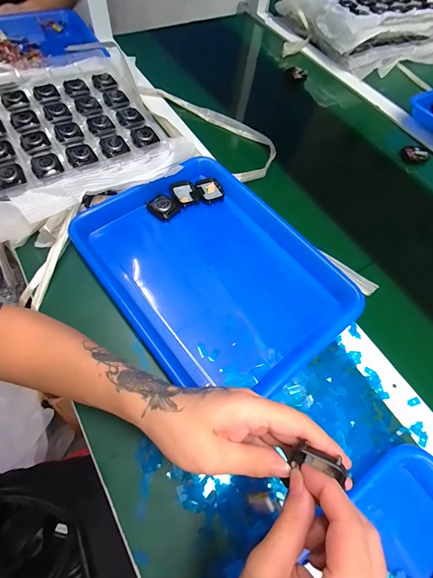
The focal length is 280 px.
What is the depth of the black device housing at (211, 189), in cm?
45.0
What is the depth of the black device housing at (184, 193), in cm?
44.1
